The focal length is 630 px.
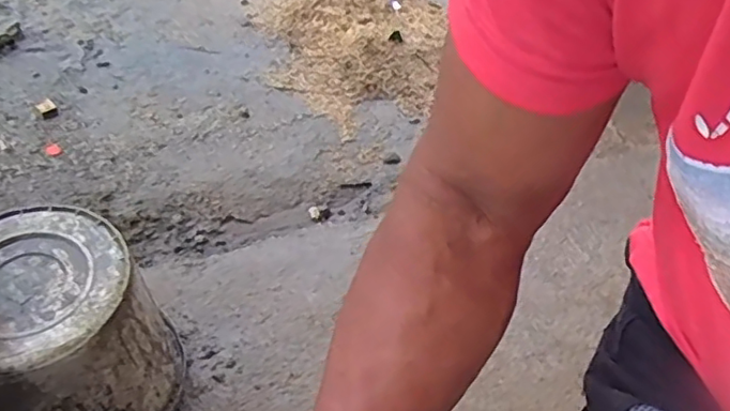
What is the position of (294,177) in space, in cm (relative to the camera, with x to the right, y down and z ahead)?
(-15.6, -6.3, 141.0)

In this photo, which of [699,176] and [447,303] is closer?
[699,176]

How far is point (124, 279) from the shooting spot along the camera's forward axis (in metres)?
0.807

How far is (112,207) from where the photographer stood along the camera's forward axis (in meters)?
1.274

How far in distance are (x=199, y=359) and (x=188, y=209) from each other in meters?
0.350

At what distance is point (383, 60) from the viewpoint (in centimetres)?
170.8

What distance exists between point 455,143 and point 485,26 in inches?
2.29

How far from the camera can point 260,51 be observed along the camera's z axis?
1.752 meters

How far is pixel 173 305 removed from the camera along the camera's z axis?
114.0 centimetres

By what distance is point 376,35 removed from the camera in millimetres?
1747

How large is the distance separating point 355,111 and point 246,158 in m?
0.332

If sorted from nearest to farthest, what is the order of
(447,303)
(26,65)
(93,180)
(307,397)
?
(447,303), (307,397), (93,180), (26,65)

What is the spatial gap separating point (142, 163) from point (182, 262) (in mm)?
262

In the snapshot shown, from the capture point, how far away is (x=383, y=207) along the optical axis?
1429 millimetres

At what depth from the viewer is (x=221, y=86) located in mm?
1626

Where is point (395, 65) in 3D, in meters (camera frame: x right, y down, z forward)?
(0.083, -0.379, 1.709)

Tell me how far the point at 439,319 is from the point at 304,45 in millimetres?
1531

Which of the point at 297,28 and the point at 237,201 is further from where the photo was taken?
the point at 297,28

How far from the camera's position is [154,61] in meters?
1.635

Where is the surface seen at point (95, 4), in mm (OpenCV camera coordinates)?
(-746, -556, 1760)

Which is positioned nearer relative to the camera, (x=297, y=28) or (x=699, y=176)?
(x=699, y=176)

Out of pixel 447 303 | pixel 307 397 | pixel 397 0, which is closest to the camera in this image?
pixel 447 303

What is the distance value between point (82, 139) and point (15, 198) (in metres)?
0.197
